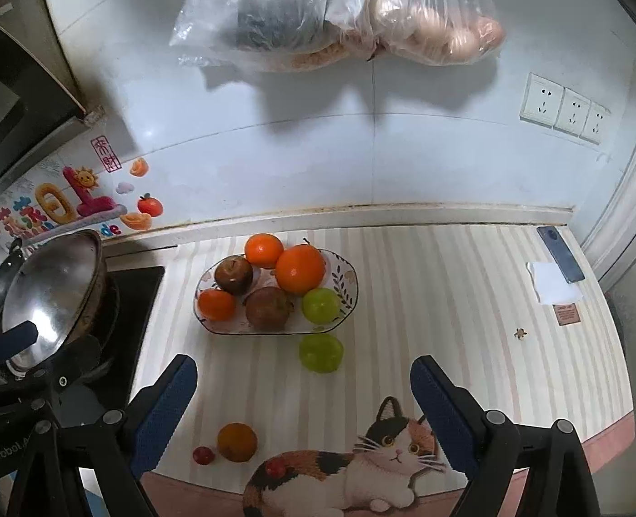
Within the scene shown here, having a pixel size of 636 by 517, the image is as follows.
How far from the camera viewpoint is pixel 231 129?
15.62 inches

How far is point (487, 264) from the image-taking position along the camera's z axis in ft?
1.560

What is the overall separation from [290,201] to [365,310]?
0.245m

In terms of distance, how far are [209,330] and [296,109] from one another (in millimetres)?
369

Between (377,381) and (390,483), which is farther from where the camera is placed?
(377,381)

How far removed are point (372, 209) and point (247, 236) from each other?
0.849ft

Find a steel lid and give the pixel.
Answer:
[49,289]

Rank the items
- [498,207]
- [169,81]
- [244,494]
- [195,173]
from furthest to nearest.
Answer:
[498,207]
[195,173]
[169,81]
[244,494]

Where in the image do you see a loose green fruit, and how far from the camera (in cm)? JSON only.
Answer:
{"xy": [320, 352], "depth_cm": 36.0}

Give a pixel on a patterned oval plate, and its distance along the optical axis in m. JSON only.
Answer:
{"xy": [350, 273], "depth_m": 0.462}

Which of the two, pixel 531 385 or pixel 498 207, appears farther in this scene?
pixel 498 207

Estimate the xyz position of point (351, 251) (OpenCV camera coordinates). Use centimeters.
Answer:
(6.2, -1.4, 52.3)

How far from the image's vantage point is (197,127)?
0.386 m

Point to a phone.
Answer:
(560, 253)

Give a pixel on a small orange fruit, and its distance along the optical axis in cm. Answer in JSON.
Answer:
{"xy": [237, 441], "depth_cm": 28.6}

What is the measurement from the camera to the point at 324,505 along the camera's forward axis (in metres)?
0.261

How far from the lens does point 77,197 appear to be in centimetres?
45.3

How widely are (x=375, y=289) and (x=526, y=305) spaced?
29.7 cm

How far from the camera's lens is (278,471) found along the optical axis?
0.959ft

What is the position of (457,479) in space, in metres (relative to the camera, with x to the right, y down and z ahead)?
(0.199, 0.295, 0.260)

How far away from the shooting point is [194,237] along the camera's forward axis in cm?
57.1

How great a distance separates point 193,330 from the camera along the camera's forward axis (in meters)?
0.446
